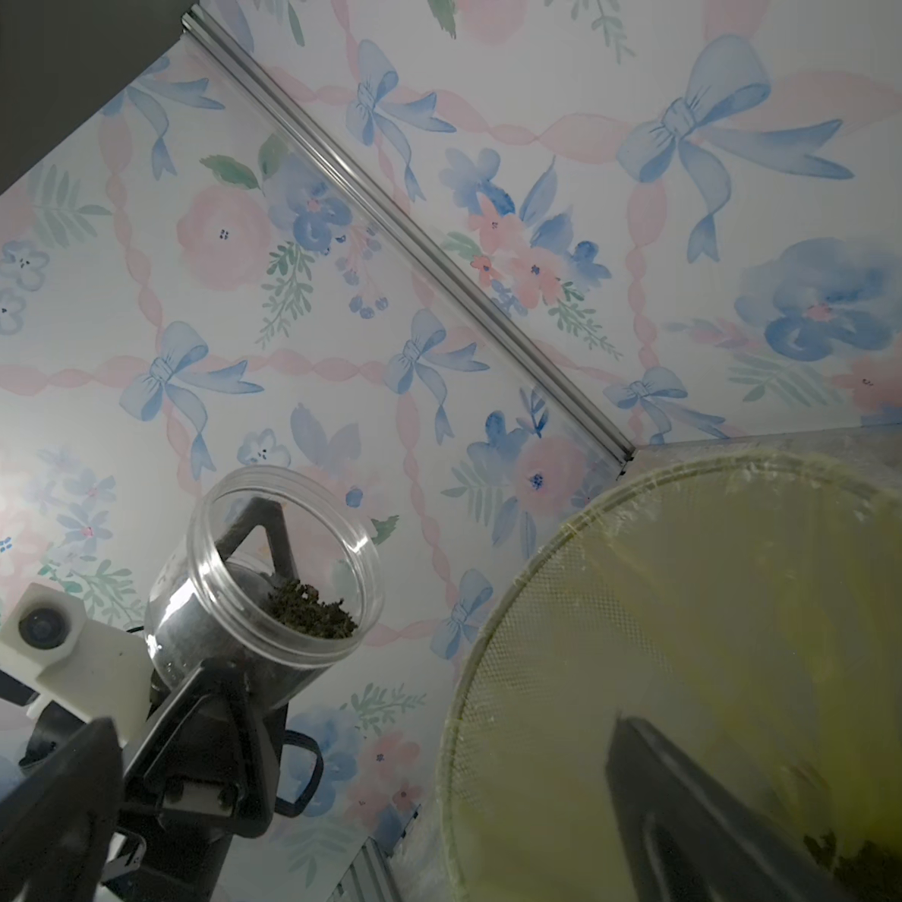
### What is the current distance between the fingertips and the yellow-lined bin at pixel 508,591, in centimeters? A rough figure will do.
around 30cm

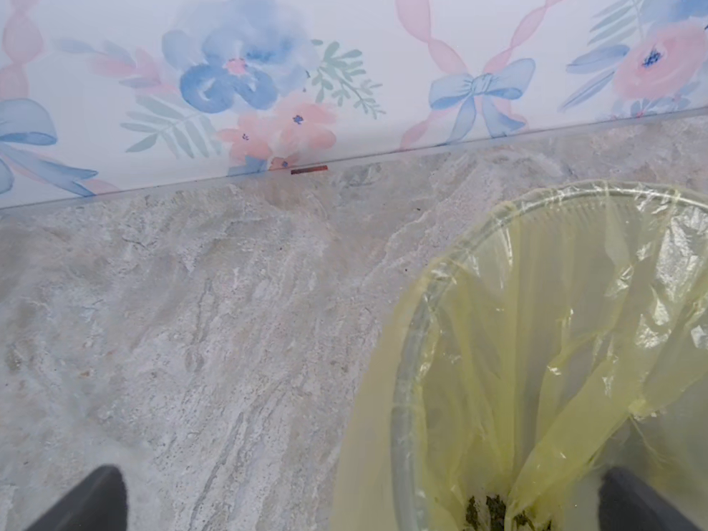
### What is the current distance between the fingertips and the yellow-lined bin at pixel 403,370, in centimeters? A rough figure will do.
around 11cm

